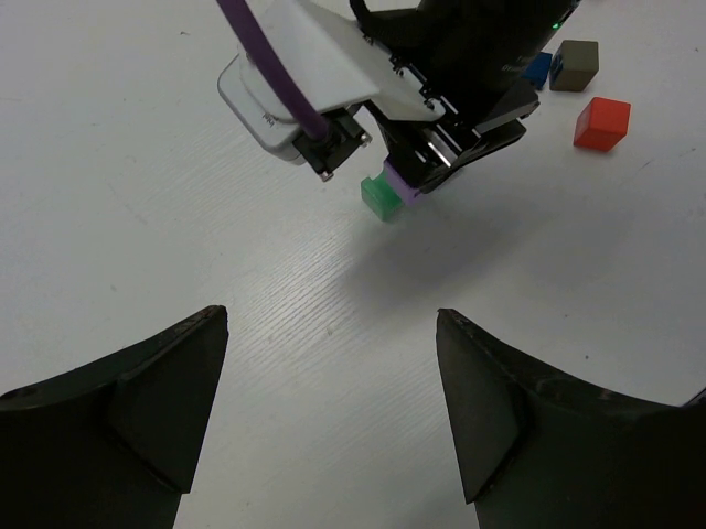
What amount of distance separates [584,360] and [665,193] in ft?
0.522

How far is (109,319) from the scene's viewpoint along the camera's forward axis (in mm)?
367

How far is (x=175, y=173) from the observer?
0.393 metres

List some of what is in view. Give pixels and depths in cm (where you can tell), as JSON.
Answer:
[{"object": "green cube", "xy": [378, 200], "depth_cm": 34.4}, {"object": "purple cube", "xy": [404, 189]}]

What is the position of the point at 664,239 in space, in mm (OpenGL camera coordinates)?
(260, 24, -347)

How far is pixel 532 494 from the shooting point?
2.85 inches

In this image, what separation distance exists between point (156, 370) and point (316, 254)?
0.272m

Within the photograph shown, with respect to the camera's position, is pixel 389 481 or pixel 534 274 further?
pixel 534 274

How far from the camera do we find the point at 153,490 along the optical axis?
96mm

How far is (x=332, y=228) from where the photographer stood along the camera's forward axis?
1.213 ft

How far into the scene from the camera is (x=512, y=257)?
353 millimetres

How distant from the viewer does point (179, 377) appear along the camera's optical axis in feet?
0.358

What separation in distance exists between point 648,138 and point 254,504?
441 mm

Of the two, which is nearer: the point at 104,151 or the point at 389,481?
the point at 389,481

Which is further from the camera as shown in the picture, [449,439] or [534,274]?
[534,274]

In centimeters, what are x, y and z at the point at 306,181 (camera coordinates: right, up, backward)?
(-3.4, 7.7, -38.2)

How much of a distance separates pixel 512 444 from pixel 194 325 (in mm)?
87

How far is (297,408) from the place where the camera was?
33.9 centimetres
